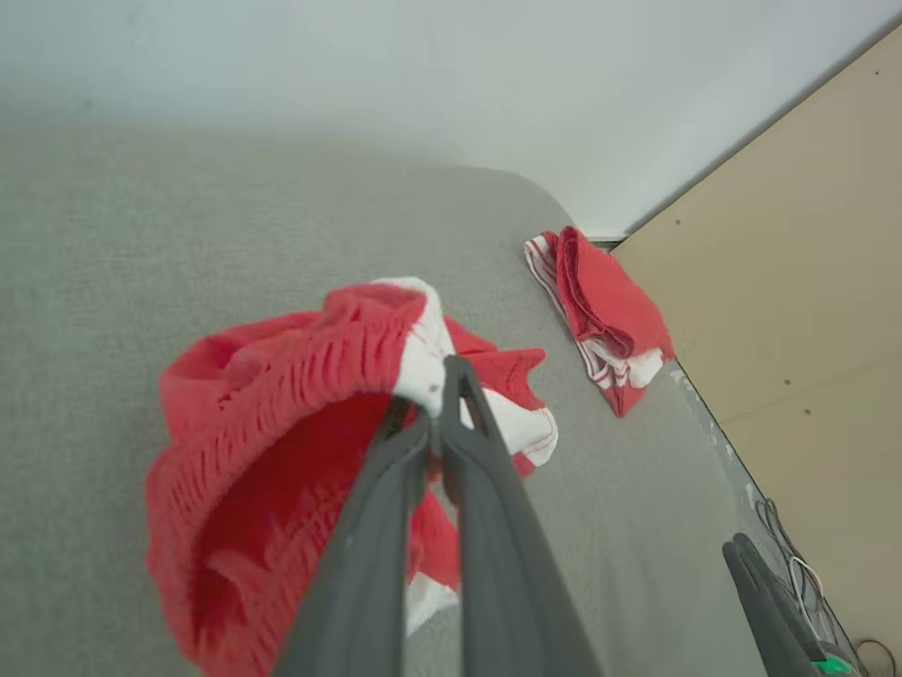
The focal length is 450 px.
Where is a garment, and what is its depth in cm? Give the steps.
Location: (605, 307)
Edges: (562, 231), (646, 385)
Span in pixels = √((646 − 562)² + (385 − 231)²) = 175 px
Physical span ≈ 16.9 cm
Depth = focal length × physical span ÷ span in pixels = 450 × 16.9 ÷ 175 = 43.5 cm
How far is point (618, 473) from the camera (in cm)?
38.0
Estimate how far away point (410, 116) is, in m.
0.56
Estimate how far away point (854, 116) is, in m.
0.87
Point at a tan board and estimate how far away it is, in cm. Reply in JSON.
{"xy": [844, 243], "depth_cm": 92.6}
